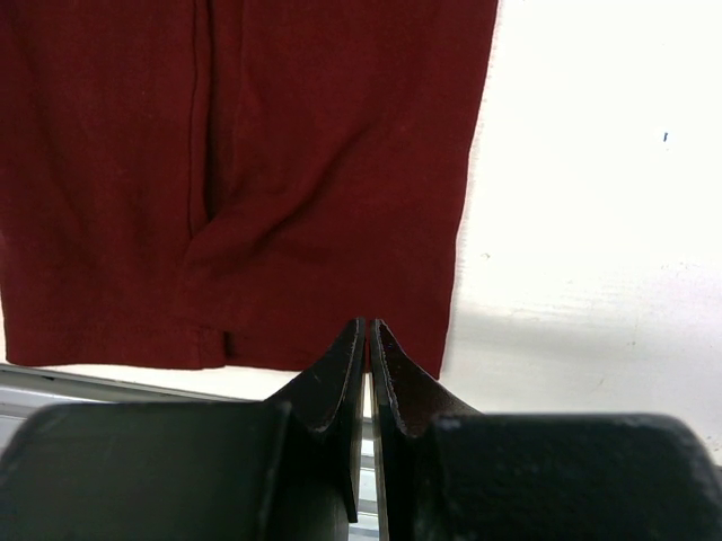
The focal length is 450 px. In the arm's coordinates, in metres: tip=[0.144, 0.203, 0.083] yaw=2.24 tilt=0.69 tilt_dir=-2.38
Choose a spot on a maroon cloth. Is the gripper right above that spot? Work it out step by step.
Maroon cloth: at (234, 175)
Going straight down, the gripper lands at: (378, 287)
Offset right in the picture ≈ -0.065 m
Offset up in the picture ≈ 0.054 m
Picture right, in the arm's axes = (cos(yaw), sin(yaw)) = (cos(2.24), sin(2.24)) = (-0.620, 0.784)
Picture up, in the arm's axes = (-sin(yaw), cos(yaw)) = (-0.784, -0.620)
Move = offset right · picture right + offset up · picture up = -0.065 · (-0.620, 0.784) + 0.054 · (-0.784, -0.620) = (-0.002, -0.084) m
Target = tip + move = (0.144, 0.203) + (-0.002, -0.084) = (0.142, 0.119) m
Length of the move = √((-0.002)² + (-0.084)²) = 0.084 m
Lined up (within 0.02 m)? 0.084 ≥ 0.02, so no
